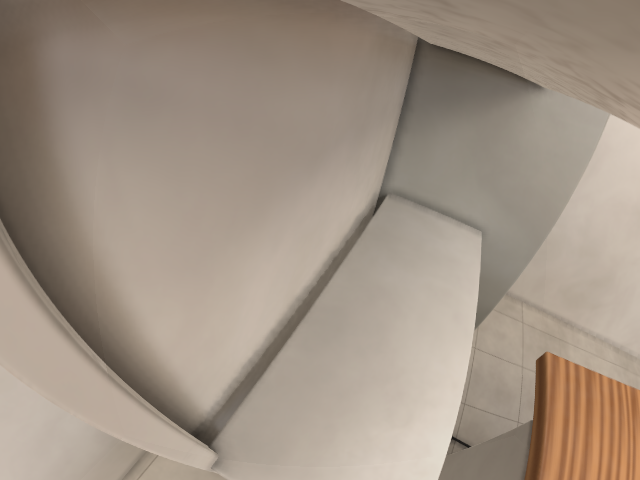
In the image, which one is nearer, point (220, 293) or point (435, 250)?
point (220, 293)

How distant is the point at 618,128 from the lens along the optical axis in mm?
814

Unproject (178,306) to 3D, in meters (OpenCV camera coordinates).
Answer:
(-0.131, 0.062, 0.241)

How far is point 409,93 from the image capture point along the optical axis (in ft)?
2.497

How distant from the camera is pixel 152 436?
162mm

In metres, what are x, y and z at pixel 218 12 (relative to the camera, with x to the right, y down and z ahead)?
(-0.068, -0.152, 0.142)

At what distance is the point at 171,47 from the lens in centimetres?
12.9

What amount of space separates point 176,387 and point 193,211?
0.216 metres

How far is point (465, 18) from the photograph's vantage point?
137mm

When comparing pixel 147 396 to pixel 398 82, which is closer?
pixel 147 396

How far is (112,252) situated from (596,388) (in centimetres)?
94.8

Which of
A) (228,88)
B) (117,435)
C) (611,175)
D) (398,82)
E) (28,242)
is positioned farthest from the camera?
(611,175)

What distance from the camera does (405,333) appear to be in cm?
55.9

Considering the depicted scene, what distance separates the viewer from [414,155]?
867 mm

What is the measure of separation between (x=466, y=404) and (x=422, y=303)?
3.016ft

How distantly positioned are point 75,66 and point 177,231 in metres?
0.145

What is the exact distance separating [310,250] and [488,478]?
715 millimetres

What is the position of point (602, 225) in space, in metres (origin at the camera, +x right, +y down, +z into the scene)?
(1.635, -0.084, 1.099)

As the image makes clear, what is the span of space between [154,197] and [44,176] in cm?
8.2

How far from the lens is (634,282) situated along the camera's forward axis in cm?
107.9

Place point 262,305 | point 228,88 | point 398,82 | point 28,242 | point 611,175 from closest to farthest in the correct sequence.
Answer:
point 28,242, point 228,88, point 262,305, point 398,82, point 611,175

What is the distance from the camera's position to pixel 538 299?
156.1 cm

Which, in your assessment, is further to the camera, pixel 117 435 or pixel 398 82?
pixel 398 82
